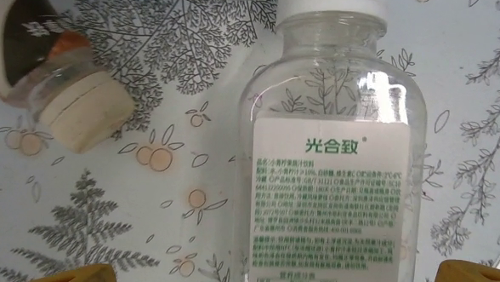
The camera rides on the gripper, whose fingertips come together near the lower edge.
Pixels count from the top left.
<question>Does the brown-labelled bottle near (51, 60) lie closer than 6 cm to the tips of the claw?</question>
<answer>No</answer>
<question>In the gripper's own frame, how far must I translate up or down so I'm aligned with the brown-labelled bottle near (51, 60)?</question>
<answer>Up 5.2 cm</answer>
